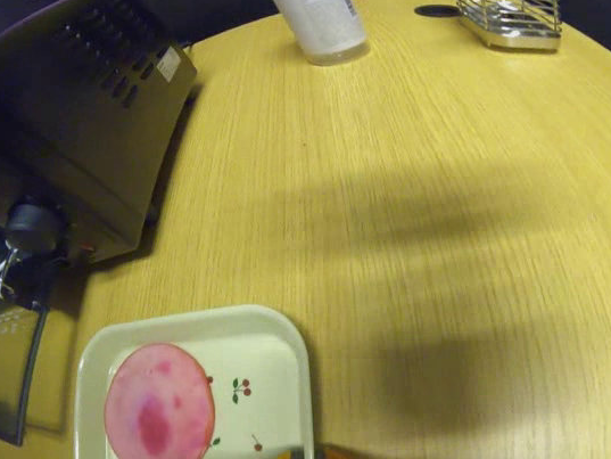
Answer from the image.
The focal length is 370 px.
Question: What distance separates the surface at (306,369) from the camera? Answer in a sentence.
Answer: The camera sees the surface at (306,369) at a depth of 14.5 cm.

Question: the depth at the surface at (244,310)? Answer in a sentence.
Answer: The surface at (244,310) appears at a camera distance of 16.8 cm.

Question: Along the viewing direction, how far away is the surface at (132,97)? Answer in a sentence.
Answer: Seen from the camera, the surface at (132,97) lies at a depth of 24.1 cm.

